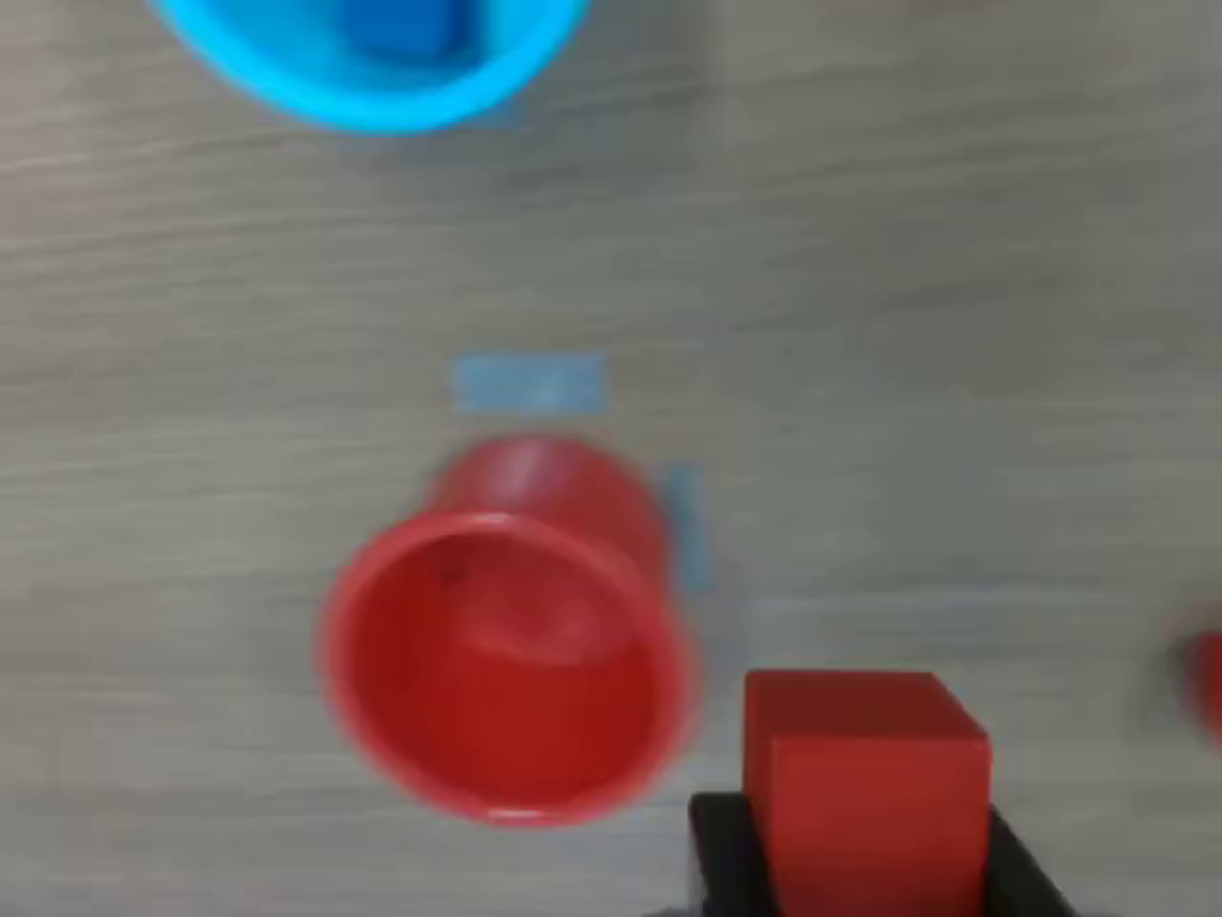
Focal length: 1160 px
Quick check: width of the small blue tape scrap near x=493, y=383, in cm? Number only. 1.8
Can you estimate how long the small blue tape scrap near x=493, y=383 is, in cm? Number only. 4.5
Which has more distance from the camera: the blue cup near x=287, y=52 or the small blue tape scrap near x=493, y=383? small blue tape scrap
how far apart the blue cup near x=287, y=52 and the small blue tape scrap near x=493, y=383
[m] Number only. 0.116
